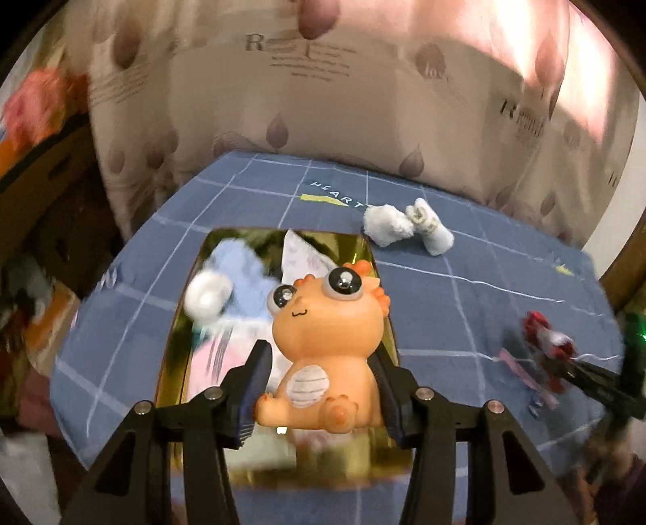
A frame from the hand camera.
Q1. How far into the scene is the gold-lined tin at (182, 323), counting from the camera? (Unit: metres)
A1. Somewhere near 0.180 m.

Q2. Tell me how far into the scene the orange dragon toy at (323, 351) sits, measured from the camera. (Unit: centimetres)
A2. Estimated at 9.1 cm.

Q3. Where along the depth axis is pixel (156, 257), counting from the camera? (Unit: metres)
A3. About 0.269 m.

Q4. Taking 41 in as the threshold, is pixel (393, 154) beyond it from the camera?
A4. no

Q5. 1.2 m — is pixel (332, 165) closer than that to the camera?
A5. yes

